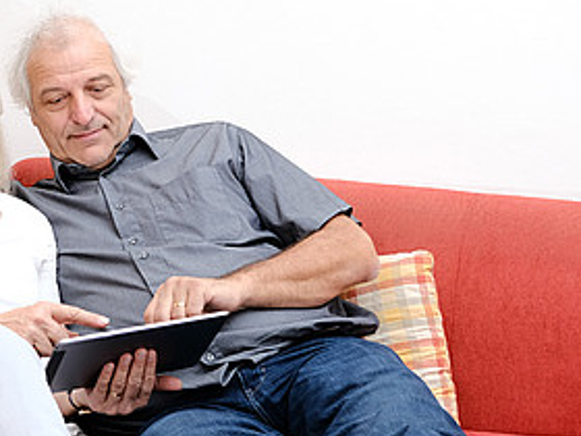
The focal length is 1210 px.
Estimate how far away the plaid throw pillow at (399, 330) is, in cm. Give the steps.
Endpoints: (425, 249), (455, 422)
True size ≈ 32.4 cm
Apparent size = sqrt((455 - 425)^2 + (422 - 249)^2) = 176 px
Distance = focal length * true size / apparent size = 1210 * 32.4 / 176 = 222.8 cm
